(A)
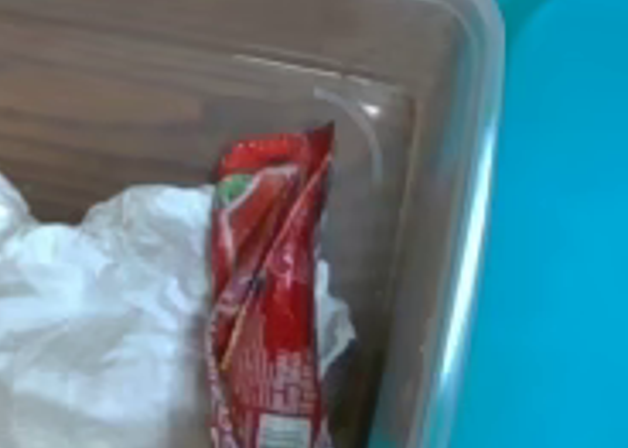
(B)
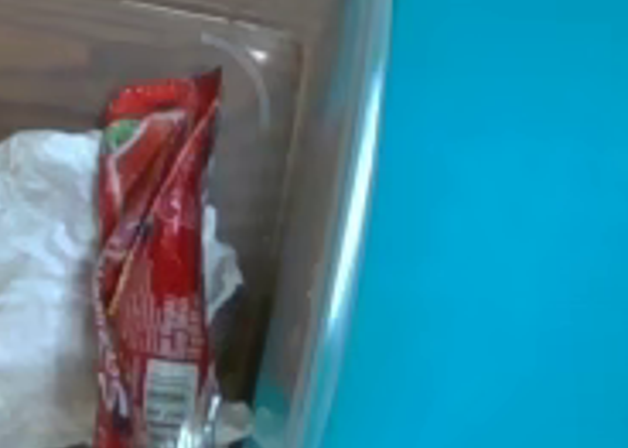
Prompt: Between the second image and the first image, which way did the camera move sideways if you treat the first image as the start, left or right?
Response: Right.

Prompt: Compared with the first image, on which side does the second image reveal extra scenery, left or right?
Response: Right.

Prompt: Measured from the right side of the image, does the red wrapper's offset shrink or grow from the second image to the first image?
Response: Shrink.

